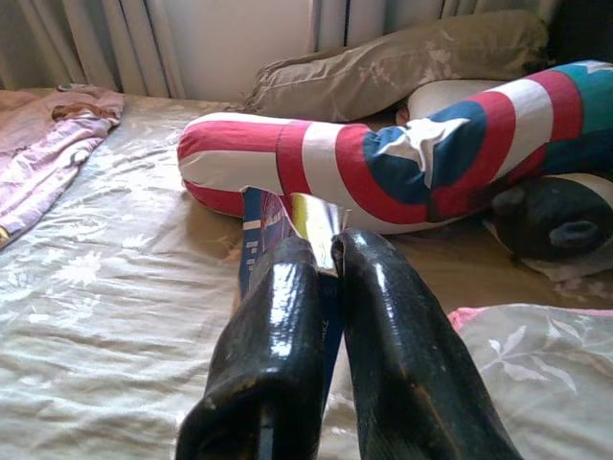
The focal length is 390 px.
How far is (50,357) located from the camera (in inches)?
20.43

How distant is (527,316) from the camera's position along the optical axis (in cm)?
46.3

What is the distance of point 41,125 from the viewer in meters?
1.061

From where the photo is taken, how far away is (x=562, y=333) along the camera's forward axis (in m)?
0.432

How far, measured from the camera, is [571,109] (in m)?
0.617

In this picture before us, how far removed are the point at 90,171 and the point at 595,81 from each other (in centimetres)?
106.3

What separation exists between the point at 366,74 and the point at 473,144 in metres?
0.598

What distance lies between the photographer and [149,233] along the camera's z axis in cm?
75.8

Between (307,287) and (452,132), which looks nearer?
(307,287)

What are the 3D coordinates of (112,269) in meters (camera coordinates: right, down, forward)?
(-0.333, 0.075, 0.670)

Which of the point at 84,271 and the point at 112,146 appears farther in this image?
the point at 112,146

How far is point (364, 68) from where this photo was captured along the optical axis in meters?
1.130

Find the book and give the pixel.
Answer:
(261, 225)

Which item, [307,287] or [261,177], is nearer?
[307,287]

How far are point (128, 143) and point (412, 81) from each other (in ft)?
2.732

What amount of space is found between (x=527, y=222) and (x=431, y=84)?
60.3cm

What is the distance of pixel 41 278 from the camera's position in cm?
64.4

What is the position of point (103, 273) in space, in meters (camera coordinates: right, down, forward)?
(-0.343, 0.081, 0.660)
